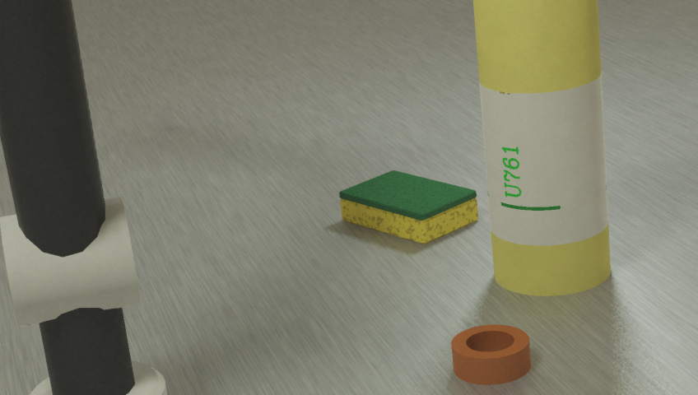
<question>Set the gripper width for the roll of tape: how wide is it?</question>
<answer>approximately 50 mm</answer>
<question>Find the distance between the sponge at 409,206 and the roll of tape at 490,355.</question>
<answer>approximately 274 mm</answer>
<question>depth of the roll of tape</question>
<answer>approximately 947 mm</answer>
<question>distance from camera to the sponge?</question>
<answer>approximately 1201 mm</answer>
